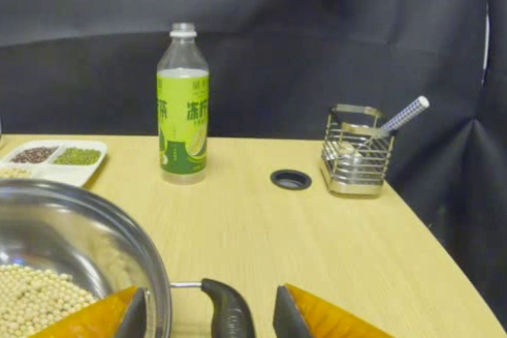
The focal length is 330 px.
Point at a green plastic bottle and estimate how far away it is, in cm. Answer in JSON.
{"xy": [180, 72], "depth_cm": 35.6}
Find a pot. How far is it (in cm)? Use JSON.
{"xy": [33, 222], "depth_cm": 25.0}
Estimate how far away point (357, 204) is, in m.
0.367
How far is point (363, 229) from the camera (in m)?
0.318
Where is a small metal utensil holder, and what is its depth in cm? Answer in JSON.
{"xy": [358, 148], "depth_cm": 36.2}
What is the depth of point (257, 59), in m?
0.609
